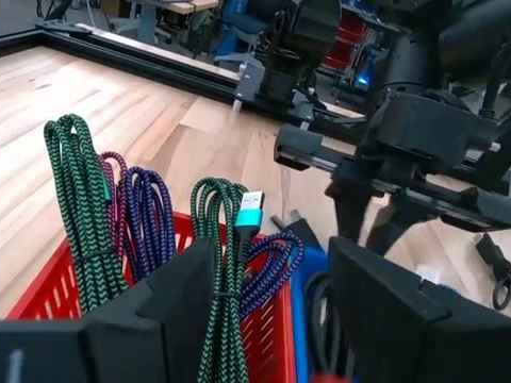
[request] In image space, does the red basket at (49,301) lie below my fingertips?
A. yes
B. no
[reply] A. yes
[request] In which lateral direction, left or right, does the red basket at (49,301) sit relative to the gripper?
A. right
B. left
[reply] B. left
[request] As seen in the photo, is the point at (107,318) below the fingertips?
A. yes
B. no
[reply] A. yes
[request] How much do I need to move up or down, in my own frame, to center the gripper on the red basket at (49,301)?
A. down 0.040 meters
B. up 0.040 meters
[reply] A. down 0.040 meters
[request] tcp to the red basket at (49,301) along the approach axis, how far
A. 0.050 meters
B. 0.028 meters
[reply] B. 0.028 meters
